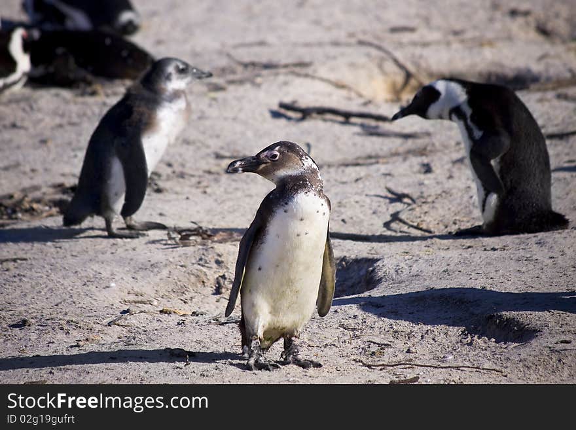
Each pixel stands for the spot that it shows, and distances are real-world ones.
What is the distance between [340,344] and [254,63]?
11847mm

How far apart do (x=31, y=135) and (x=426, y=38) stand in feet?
22.7

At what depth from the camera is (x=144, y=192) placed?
1115 centimetres

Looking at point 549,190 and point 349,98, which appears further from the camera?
point 349,98

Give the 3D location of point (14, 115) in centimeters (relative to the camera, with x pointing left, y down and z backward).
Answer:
(296, -107, -1691)

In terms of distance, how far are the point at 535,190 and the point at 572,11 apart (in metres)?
13.4

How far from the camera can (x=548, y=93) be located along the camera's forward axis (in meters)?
16.7

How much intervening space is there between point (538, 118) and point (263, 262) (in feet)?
29.3

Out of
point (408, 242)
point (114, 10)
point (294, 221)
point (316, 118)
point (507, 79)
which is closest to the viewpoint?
point (294, 221)

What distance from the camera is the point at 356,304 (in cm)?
826

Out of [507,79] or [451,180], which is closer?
[451,180]

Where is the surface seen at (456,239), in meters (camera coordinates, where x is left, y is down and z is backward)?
(-1.13, 0.16, -10.48)

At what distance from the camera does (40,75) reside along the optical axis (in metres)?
18.8

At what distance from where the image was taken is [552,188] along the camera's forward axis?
11945 millimetres

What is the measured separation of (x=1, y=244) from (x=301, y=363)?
4.48 m

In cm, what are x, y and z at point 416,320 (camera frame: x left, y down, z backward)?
(-64, 52, -778)

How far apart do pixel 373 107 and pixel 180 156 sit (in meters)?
2.47

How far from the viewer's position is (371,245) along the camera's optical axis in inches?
407

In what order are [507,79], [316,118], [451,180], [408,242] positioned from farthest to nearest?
[507,79] > [316,118] > [451,180] > [408,242]

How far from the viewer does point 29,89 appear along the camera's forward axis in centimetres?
1842

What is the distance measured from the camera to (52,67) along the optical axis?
61.5 ft

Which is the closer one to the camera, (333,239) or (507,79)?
(333,239)

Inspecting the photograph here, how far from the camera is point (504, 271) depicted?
28.4 feet
